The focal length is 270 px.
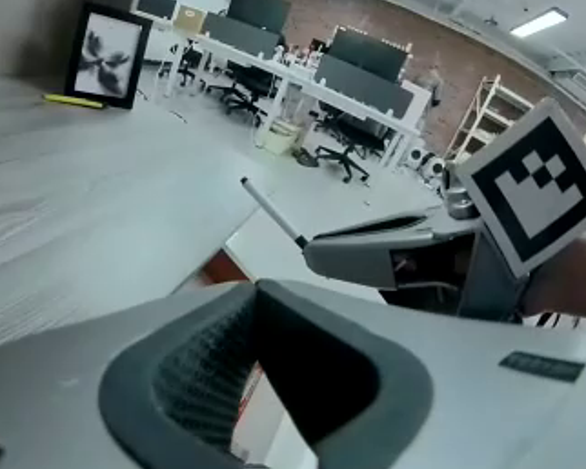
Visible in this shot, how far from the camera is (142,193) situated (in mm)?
242

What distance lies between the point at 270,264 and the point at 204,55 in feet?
8.740

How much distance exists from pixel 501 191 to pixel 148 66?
414.6 cm

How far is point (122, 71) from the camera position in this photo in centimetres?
31.3

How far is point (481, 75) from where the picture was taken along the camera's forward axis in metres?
3.763

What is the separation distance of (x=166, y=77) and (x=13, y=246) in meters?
3.802

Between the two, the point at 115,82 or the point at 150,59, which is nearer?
the point at 115,82

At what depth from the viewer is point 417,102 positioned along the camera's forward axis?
6.327 ft

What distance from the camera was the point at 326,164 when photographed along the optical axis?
2.827m

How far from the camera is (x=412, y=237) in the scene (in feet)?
0.531

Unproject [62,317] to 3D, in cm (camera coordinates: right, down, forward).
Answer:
(-12.8, 5.8, 13.3)

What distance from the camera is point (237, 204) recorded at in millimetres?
304

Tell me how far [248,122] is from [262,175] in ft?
8.976

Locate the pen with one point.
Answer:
[275, 215]

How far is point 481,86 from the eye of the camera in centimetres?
382.3

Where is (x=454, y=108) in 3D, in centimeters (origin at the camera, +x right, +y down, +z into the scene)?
(287.0, -196.7, 414.4)

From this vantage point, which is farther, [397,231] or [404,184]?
[404,184]

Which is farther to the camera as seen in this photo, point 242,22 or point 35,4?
point 242,22
